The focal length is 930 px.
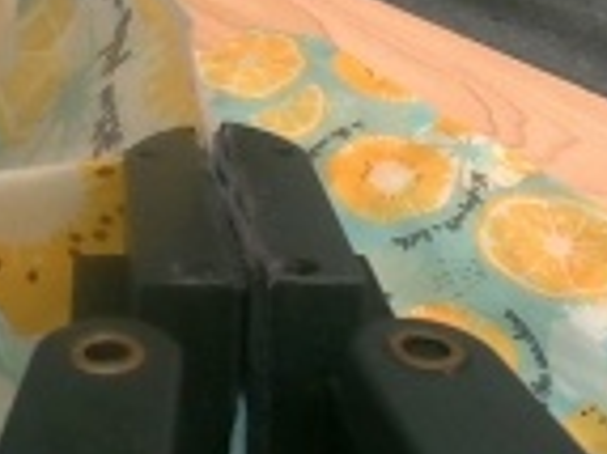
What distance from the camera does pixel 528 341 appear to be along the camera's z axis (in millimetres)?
317

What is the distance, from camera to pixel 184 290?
0.078 metres

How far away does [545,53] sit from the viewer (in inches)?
54.56

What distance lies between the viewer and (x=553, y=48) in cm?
139.1

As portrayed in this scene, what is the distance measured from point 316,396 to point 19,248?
4.7cm

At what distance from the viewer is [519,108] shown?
1.382 feet

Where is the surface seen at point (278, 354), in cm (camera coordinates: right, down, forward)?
(-0.2, 1.1, 7.9)

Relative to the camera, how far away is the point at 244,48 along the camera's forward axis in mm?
404

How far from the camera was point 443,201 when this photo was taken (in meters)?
0.352

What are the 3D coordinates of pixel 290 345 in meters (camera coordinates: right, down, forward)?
(-0.001, 0.010, 0.079)

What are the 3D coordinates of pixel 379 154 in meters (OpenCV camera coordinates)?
(0.028, -0.028, 0.369)

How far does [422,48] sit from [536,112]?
6.0 centimetres

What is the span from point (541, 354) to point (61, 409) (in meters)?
0.268

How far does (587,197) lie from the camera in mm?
356

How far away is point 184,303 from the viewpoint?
78 mm

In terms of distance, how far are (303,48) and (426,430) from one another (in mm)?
352

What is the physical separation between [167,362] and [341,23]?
402mm
